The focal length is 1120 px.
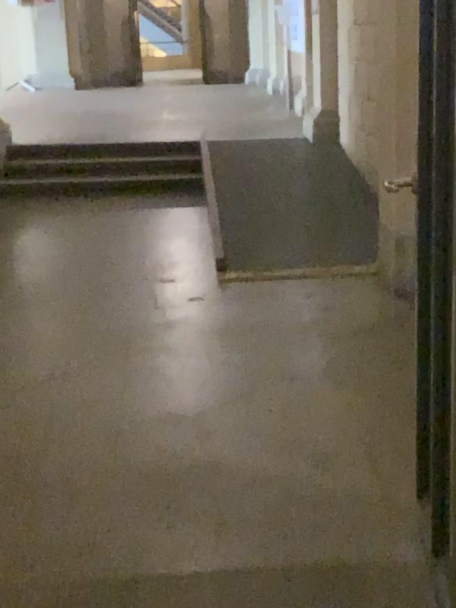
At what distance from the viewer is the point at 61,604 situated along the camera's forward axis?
2988 millimetres

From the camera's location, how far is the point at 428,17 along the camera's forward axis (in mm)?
2909

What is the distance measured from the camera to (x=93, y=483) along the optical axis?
379 centimetres

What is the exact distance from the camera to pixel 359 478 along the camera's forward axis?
3.75 m

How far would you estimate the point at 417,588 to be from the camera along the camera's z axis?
2.98 metres

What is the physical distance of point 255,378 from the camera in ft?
15.7

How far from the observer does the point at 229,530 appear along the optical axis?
11.2 ft

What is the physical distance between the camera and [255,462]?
12.9 feet
